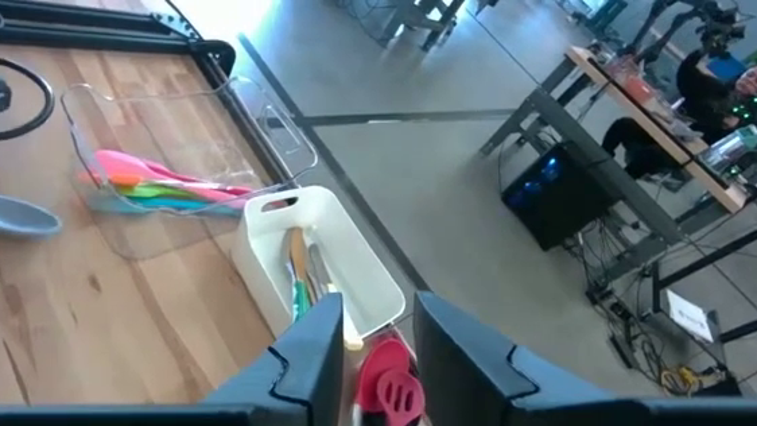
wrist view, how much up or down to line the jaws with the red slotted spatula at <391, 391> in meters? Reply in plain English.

The up/down offset of the red slotted spatula at <391, 391> from the tool axis, in the gripper's frame, is 0.260 m down.

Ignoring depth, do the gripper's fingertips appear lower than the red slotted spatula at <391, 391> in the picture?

No.

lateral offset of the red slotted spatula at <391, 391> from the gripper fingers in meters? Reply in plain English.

Centering the tool tip on the red slotted spatula at <391, 391> calls for a sideways translation of 0.038 m right.

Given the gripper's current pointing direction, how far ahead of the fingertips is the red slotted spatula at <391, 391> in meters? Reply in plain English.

The remaining forward travel before the fingers are even with the red slotted spatula at <391, 391> is 0.286 m.

